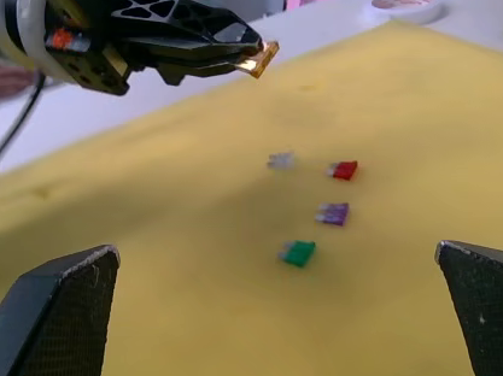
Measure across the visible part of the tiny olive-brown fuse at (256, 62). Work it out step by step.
Actual span ≈ 2.0 cm
Edge pixels: (246, 73), (276, 42)
Span in the image = √((276 − 246)² + (73 − 42)²) = 43 px
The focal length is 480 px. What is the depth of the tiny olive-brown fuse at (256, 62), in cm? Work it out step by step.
Distance = focal length × actual span ÷ span in the image = 480 × 2.0 ÷ 43 = 22.3 cm
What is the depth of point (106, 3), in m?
0.23
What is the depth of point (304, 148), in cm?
37.1
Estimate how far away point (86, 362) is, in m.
0.08
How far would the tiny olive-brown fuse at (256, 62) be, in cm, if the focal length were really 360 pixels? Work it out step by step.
Distance = focal length × actual span ÷ span in the image = 360 × 2.0 ÷ 43 = 16.7 cm
